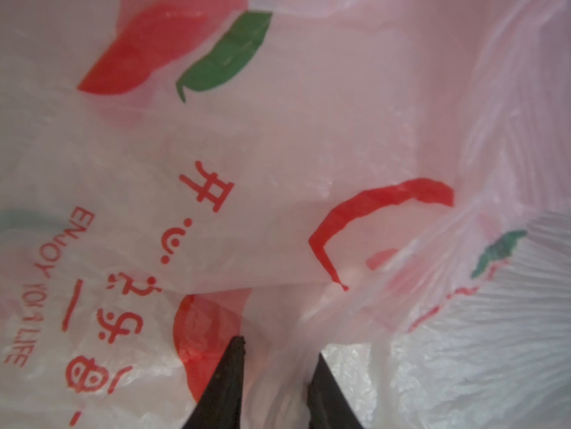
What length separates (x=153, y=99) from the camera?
0.10 m

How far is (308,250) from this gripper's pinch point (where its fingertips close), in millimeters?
42

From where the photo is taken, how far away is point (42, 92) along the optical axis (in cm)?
9.6

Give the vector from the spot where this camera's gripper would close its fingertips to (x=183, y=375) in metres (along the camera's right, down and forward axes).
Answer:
(-0.041, 0.019, 0.012)

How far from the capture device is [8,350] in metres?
0.10

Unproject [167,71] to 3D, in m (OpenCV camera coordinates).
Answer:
(-0.051, -0.058, 0.100)

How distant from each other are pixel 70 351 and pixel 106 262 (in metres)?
0.04

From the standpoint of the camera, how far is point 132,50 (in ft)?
0.32

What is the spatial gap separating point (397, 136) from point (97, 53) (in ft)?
0.42

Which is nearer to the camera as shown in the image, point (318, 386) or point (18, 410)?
point (318, 386)

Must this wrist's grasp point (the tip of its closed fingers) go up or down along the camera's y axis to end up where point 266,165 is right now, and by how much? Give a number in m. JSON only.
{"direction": "up", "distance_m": 0.070}

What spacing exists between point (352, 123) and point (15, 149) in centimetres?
14.4

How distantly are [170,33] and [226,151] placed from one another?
0.05 metres

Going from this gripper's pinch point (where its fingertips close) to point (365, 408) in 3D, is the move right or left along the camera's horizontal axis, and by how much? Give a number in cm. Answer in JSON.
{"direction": "right", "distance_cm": 4.3}

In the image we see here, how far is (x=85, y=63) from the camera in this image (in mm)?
96

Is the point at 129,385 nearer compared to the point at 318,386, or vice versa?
the point at 318,386

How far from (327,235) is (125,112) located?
10.4 cm

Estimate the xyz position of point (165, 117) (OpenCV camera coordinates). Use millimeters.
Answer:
(-52, -39, 101)

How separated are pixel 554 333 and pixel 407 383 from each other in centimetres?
7.5

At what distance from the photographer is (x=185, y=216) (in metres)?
0.11

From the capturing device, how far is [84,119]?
9.9cm

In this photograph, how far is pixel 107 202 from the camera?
0.10 metres

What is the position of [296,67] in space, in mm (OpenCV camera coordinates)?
(4, -58, 100)

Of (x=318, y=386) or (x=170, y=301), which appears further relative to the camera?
(x=170, y=301)

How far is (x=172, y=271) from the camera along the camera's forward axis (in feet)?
0.36
